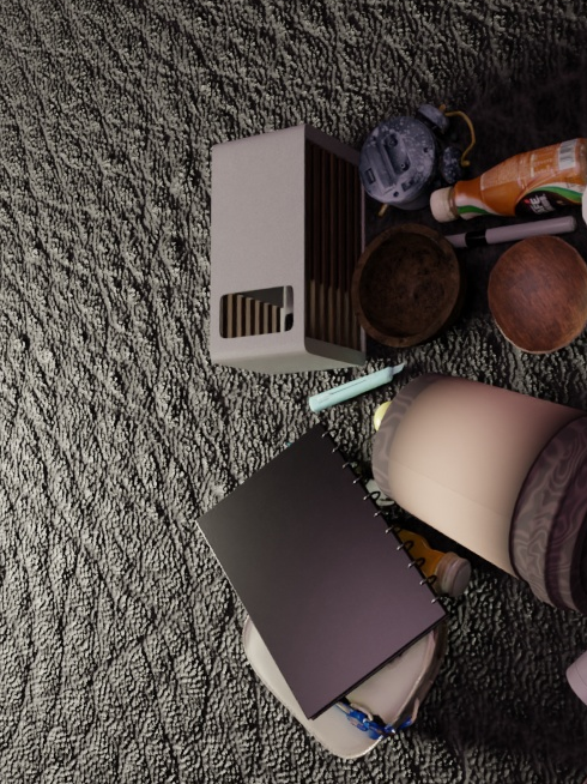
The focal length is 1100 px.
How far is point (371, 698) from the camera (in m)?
1.003
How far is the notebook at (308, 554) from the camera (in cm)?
103.0
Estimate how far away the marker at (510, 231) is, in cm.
107.1
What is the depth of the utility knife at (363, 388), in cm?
114.3
